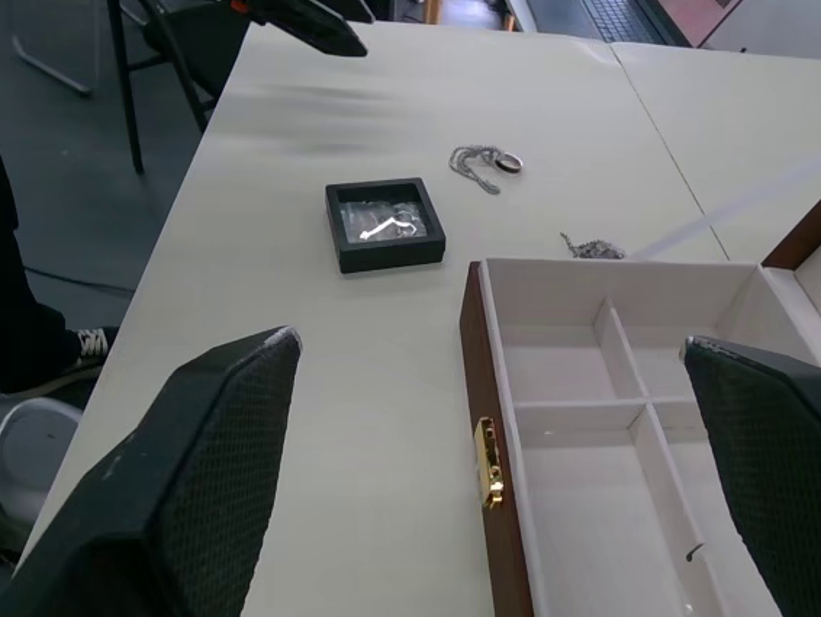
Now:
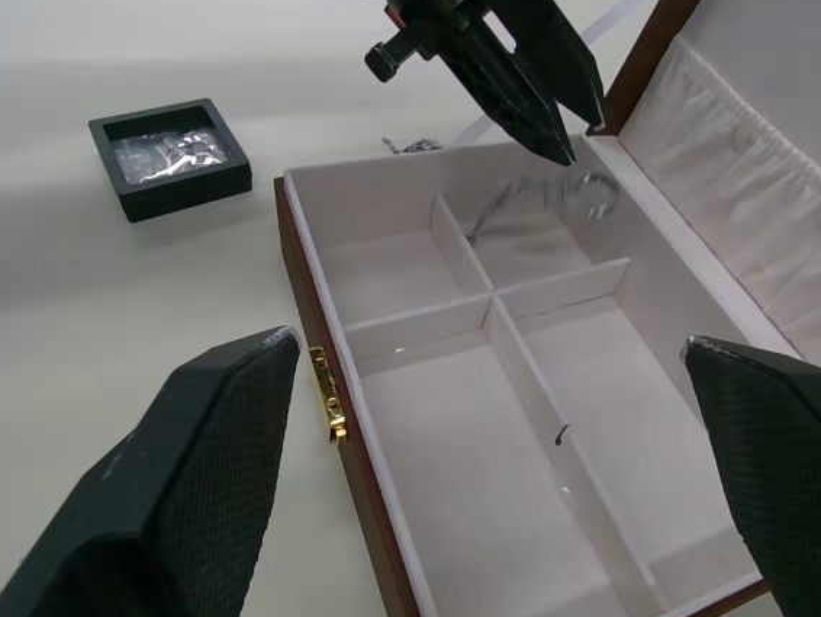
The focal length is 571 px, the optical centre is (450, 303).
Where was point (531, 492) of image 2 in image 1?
[655, 601]
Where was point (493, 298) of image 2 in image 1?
[647, 404]
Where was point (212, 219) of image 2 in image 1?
[406, 283]
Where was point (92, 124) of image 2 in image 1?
[328, 187]
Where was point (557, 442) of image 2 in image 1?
[688, 558]
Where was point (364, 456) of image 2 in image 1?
[515, 522]
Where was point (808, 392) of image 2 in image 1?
on the gripper
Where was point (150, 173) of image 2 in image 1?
[364, 235]
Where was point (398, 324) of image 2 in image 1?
[555, 410]
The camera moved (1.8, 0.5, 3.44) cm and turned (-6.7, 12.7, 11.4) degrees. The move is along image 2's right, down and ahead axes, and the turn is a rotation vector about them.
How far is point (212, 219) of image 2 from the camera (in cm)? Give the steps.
Same point in image 1: (406, 283)
Lens distortion: small
Without the rotation = (406, 283) rotated by (6.7, -12.7, -11.4) degrees = (264, 236)
Shift in x = 264 - 212 = 52 px
Pixels from centre = 264 - 450 = -186 px
Depth = (focal length · move right - pixels from centre · move ahead) / shift = (571 · 1.8 - (-186) · 3.44) / 52 = (1027.8 - (-639.84)) / 52 = 1667.64 / 52 = 32.1 cm
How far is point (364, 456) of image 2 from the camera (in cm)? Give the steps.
Same point in image 1: (515, 522)
Lens distortion: small
Without the rotation = (515, 522) rotated by (6.7, -12.7, -11.4) degrees = (422, 443)
Shift in x = 422 - 364 = 58 px
Pixels from centre = 422 - 450 = -28 px
Depth = (focal length · move right - pixels from centre · move ahead) / shift = (571 · 1.8 - (-28) · 3.44) / 58 = (1027.8 - (-96.32)) / 58 = 1124.12 / 58 = 19.4 cm
